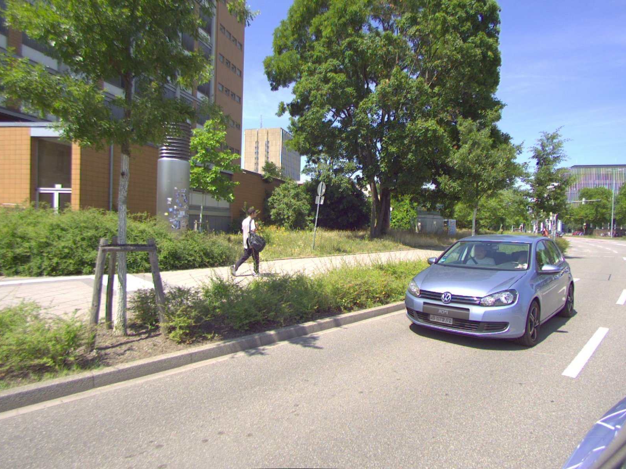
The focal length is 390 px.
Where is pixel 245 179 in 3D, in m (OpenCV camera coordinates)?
(-5.08, -3.93, 28.76)

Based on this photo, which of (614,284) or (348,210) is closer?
(614,284)

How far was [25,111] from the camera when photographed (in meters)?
3.91

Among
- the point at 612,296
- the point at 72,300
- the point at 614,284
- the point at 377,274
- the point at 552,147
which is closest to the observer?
the point at 72,300

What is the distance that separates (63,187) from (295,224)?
1750 cm

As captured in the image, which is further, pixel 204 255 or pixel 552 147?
pixel 552 147

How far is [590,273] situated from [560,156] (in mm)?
9682

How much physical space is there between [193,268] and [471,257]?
708 cm

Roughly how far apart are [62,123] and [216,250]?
7.81 meters

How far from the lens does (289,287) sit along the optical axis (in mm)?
6851

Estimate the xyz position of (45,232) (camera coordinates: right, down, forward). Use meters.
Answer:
(-6.43, -0.04, 9.07)

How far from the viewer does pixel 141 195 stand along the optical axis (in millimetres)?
18983

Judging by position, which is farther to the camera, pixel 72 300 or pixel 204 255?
pixel 204 255

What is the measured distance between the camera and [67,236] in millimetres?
8896

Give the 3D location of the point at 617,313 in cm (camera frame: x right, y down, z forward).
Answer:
(566, 142, 750)

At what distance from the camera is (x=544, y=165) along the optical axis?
70.2 ft

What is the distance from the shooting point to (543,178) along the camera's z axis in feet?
71.2

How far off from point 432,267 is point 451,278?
59cm

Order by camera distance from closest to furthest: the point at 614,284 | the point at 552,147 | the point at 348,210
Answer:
the point at 614,284, the point at 552,147, the point at 348,210

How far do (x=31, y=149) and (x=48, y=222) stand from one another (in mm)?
9540

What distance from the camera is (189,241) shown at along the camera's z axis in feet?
36.7

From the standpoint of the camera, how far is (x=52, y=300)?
628cm

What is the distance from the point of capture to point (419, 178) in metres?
22.6
